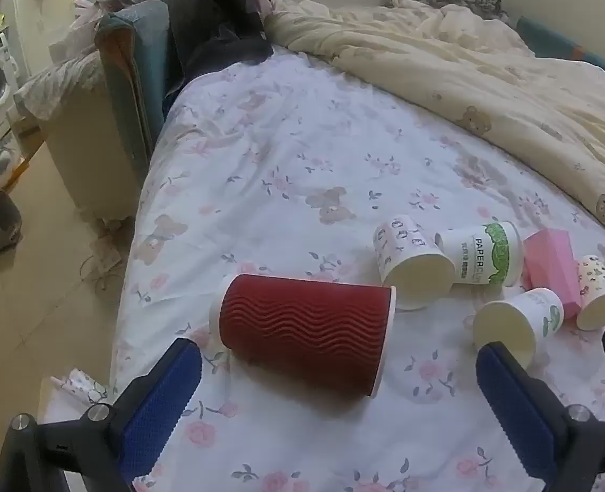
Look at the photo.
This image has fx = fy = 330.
Quick check: how far is the spot at (536,143) from the red ribbed paper cup at (307,331)? In cm, please. ~50.6 centimetres.
What's the distance from my viewpoint to the purple-patterned cup at (408,262)? In cm, please. ~26.1 centimetres.
Camera-to-spot at (137,227) range? In cm, please. ~35.1 centimetres.
Which is closer: the floral bedsheet at (315,482), the cream cartoon cup at (599,294)? The floral bedsheet.
What's the distance to the pink faceted cup at (551,265) from the camera position? In cm, please. ~28.3 centimetres.
How far does the camera sit from the red ribbed paper cup at (307,331)? In cm, please. ~21.0 centimetres.
What's the depth to the spot at (432,227)? In cm, please. ~37.5 centimetres.
